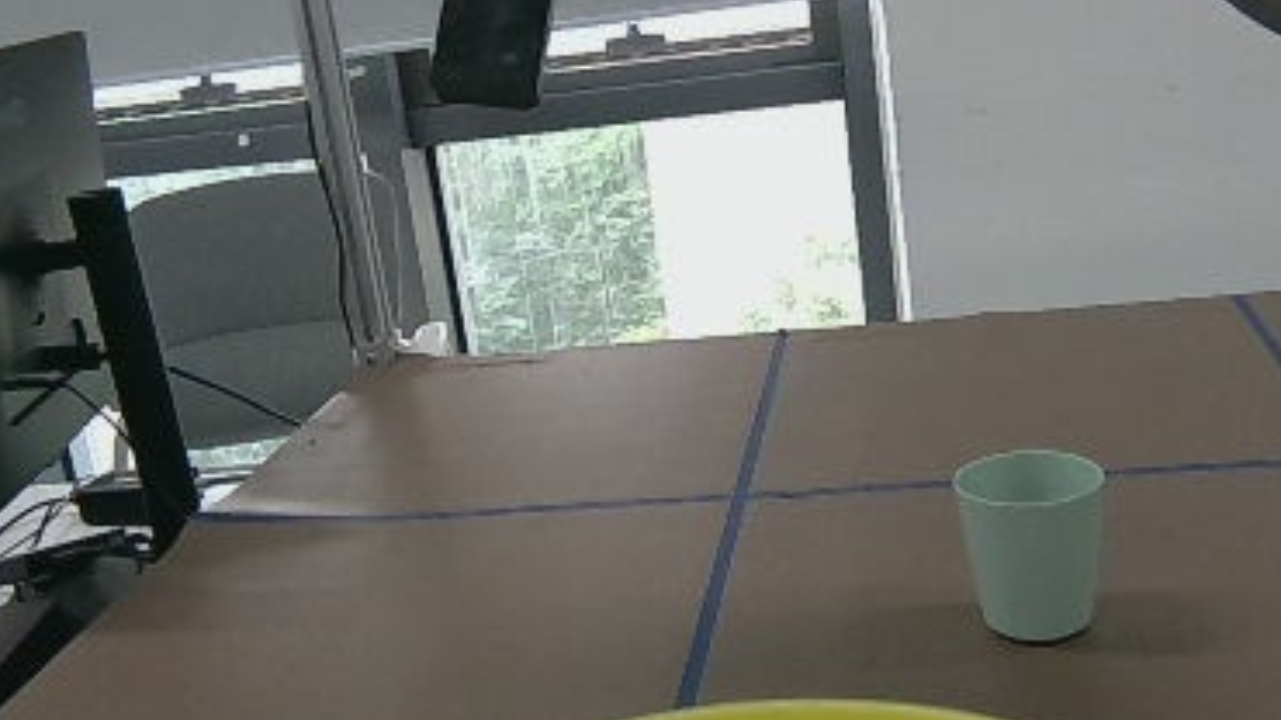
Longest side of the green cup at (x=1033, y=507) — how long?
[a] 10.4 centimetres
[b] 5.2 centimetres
a
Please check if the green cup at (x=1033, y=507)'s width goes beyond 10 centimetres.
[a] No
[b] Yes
a
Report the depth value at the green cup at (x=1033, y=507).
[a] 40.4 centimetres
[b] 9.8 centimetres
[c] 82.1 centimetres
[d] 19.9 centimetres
c
